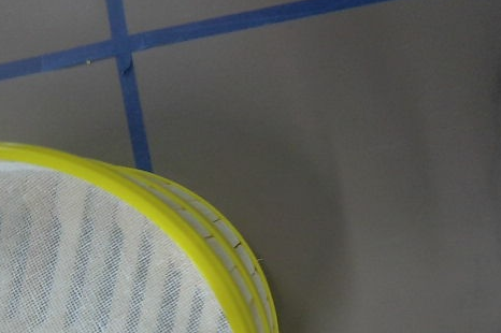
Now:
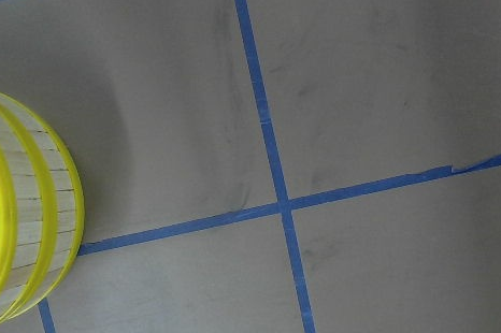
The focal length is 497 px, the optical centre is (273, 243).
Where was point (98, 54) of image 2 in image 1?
[317, 128]
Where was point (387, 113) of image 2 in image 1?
out of view
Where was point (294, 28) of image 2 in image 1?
out of view
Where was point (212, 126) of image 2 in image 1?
[479, 238]
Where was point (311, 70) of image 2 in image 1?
out of view
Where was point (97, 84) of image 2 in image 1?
[311, 171]
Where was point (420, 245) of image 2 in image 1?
out of view
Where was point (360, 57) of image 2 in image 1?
out of view
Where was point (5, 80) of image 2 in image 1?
[174, 160]
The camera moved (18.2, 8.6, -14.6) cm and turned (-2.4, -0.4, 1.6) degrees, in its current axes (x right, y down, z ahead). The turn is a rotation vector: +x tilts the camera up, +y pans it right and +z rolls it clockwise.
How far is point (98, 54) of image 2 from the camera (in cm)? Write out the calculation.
Match in image 1: (317, 128)
Lens distortion: small
Corrected for the turn = (317, 128) rotated by (2.4, 0.4, -1.6) degrees = (317, 105)
Parallax in x = 317 - 98 = 219 px
Pixels from centre = 317 - 273 = 44 px
Depth = (focal length * move right - pixels from centre * move ahead) / parallax = (497 * 18.2 - 44 * (-14.6)) / 219 = (9045.4 - (-642.4)) / 219 = 9687.8 / 219 = 44.2 cm
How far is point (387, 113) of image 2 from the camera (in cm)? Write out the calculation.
Match in image 1: out of view, so can't triangulate
Depth ~ 44.0 cm
